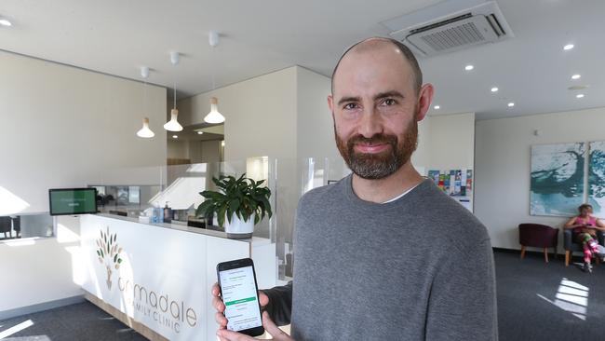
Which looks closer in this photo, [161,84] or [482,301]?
[482,301]

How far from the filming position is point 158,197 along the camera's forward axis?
11.1 feet

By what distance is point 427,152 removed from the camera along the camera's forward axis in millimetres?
7719

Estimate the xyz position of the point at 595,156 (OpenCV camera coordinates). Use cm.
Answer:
(613, -30, 665)

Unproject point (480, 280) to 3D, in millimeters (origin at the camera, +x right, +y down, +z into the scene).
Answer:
(328, 203, 583)

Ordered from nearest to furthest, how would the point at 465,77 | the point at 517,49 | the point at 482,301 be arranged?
the point at 482,301
the point at 517,49
the point at 465,77

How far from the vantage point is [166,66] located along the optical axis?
14.4 ft

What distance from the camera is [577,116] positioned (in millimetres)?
6871

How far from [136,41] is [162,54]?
407 mm

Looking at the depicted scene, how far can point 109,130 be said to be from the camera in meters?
4.75

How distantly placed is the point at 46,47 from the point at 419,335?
4803 mm

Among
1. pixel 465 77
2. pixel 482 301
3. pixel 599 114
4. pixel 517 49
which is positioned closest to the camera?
pixel 482 301

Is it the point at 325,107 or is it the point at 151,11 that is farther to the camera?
the point at 325,107

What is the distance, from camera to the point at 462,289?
23.0 inches

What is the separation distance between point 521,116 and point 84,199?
350 inches

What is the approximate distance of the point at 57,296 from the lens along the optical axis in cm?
415

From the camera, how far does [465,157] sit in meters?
7.27

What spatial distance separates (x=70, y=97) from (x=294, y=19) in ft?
11.2

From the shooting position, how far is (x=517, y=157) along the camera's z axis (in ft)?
25.1

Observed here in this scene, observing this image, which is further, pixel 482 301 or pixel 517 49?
pixel 517 49

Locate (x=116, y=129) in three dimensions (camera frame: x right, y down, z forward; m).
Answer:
(-2.83, -0.63, 4.84)

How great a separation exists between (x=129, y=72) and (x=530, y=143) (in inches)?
330

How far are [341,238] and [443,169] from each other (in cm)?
758
